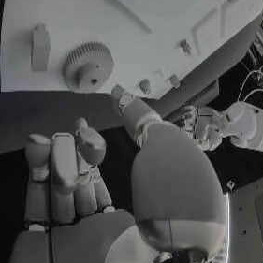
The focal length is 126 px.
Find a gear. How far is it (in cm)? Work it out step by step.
Pixel: (88, 65)
Endpoints: (68, 87), (107, 47)
Apparent span = sqrt((107 - 68)^2 + (87 - 47)^2) = 56 px
Actual span ≈ 5.8 cm
Depth = focal length * actual span / apparent span = 126 * 5.8 / 56 = 13.0 cm
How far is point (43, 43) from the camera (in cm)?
7.1
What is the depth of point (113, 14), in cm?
9.9
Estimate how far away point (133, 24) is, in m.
0.119
